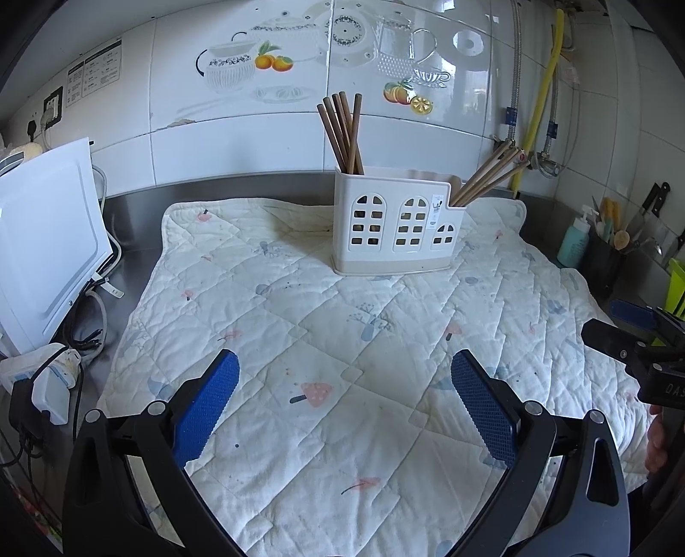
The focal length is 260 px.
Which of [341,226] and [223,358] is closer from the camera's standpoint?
[223,358]

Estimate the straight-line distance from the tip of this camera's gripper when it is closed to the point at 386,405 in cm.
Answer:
11.5

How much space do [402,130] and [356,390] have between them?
0.437 meters

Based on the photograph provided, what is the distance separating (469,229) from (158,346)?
0.584 m

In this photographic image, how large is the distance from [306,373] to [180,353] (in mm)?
137

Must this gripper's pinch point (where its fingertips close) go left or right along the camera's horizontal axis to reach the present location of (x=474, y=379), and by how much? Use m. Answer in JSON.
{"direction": "right", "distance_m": 0.050}

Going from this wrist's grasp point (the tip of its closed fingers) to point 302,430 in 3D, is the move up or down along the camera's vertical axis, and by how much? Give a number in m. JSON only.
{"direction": "down", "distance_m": 0.088}

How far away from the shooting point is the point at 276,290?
0.332 m

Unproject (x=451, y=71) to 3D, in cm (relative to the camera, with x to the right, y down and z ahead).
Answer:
(20.5, -39.7, 36.3)

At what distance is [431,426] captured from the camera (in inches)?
7.49

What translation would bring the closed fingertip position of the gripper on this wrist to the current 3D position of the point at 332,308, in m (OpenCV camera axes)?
(-0.015, 0.002, 0.181)

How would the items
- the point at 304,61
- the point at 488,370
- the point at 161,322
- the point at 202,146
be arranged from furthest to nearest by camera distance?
the point at 202,146
the point at 304,61
the point at 161,322
the point at 488,370

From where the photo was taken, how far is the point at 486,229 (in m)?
0.531

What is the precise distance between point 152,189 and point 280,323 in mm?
376

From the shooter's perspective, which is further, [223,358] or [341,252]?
[341,252]

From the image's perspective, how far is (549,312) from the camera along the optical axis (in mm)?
318

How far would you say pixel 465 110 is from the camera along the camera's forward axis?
16.32 inches

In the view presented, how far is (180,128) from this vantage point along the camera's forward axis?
34.4 cm

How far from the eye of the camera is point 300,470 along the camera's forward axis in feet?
0.507

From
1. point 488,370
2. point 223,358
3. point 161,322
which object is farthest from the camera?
point 161,322

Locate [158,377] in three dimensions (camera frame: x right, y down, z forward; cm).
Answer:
(-18.4, 9.9, 19.9)

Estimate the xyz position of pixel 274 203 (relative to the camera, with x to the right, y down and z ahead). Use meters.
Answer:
(-0.120, -0.126, 0.426)

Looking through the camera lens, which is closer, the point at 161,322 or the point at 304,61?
the point at 161,322

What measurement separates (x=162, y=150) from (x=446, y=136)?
0.544m

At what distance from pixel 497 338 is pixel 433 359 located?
0.323 feet

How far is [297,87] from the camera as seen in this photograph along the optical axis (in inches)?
13.91

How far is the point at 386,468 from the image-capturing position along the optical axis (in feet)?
0.526
